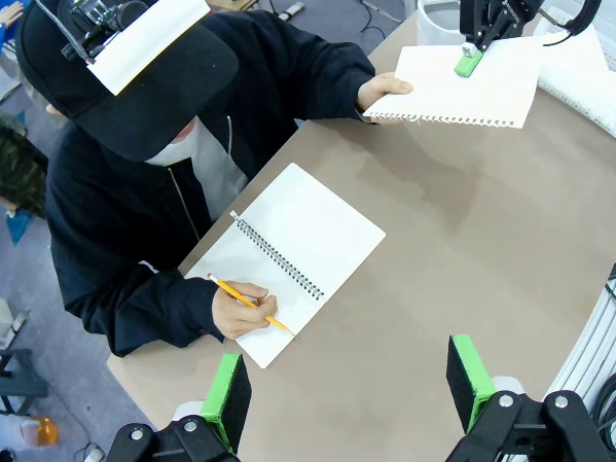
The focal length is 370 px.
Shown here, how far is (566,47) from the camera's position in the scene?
22.75 inches

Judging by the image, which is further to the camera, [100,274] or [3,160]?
[3,160]

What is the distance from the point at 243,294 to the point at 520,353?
1.371 feet

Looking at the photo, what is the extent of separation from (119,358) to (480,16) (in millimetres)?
757

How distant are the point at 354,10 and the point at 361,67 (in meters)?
1.684

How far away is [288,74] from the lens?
60.9cm

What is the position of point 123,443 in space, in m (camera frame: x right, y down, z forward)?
(-0.049, 0.056, 0.079)

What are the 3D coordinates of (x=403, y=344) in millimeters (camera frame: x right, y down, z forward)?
(138, 162, 506)

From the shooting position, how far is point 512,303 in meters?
0.491

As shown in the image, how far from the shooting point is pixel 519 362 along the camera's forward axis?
0.461 meters

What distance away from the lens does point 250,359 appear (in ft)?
1.773

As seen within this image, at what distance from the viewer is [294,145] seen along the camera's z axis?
2.118ft

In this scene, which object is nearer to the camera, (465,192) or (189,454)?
(189,454)

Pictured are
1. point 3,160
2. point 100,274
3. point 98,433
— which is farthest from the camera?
point 98,433

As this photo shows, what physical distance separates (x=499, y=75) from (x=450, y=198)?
236 mm

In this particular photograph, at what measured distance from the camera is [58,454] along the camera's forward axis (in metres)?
1.378

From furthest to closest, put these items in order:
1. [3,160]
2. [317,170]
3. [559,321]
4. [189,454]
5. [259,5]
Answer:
[259,5], [3,160], [317,170], [559,321], [189,454]

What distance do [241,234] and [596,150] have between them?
67.1cm

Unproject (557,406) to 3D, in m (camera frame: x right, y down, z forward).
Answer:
(0.068, 0.047, 0.077)

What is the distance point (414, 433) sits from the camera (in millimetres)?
460

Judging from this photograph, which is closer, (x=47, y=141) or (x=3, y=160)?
(x=3, y=160)

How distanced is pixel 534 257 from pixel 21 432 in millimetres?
2082

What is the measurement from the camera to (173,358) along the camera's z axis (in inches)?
22.21
